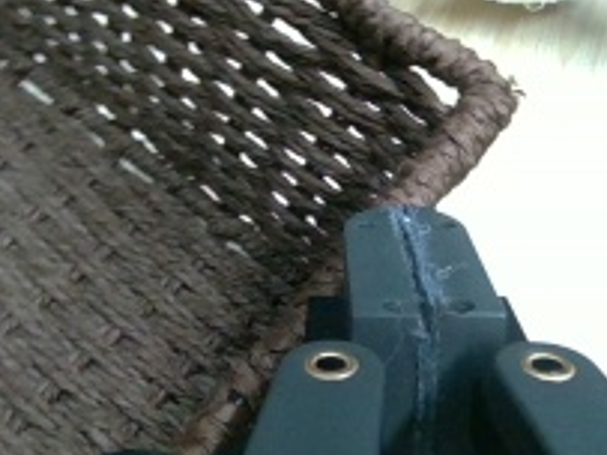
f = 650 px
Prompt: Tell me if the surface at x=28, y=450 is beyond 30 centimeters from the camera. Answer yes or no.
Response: No

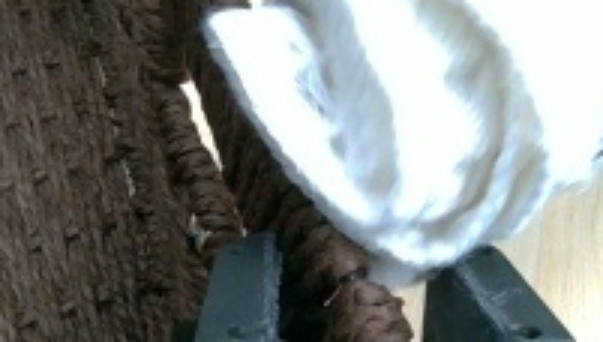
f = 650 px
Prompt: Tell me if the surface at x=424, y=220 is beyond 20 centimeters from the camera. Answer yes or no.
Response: No

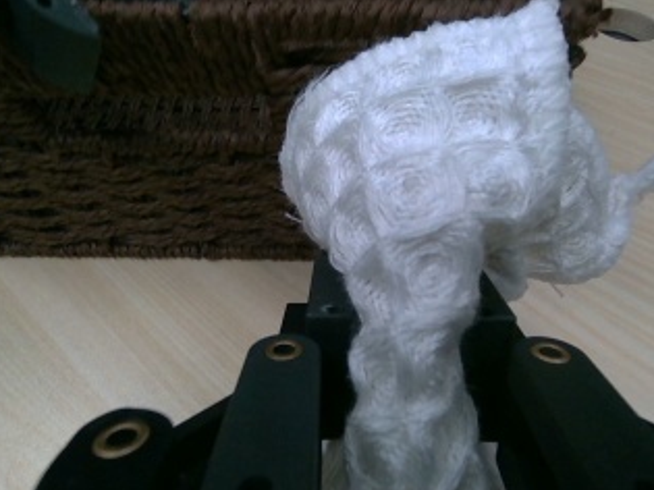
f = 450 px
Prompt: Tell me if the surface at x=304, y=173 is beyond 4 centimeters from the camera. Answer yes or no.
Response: Yes

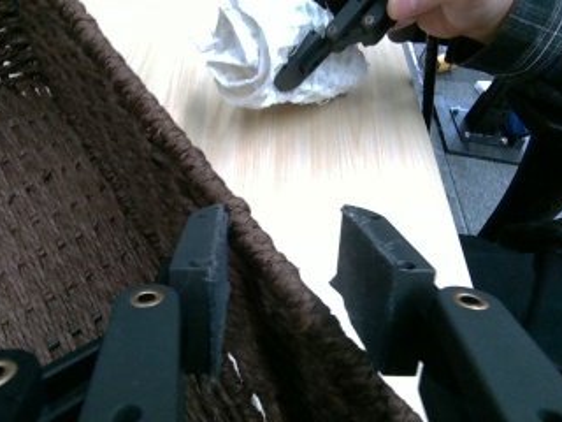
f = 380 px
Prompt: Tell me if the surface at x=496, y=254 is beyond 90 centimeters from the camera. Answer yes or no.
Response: No

